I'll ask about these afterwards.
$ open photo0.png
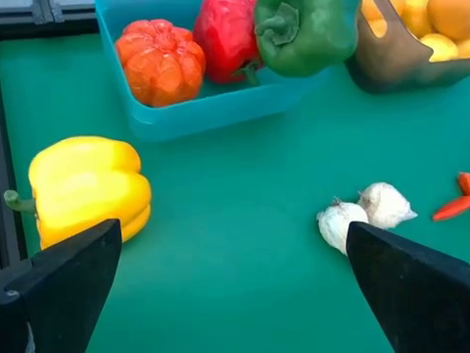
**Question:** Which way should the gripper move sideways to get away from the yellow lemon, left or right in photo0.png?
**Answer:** Left

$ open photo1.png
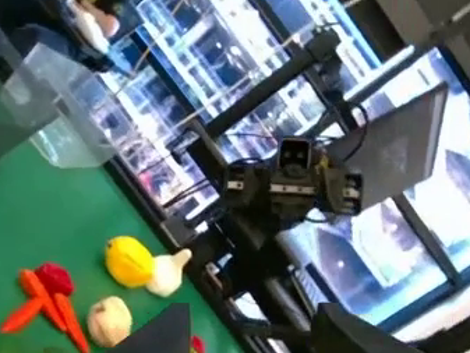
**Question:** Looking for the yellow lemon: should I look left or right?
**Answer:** Left

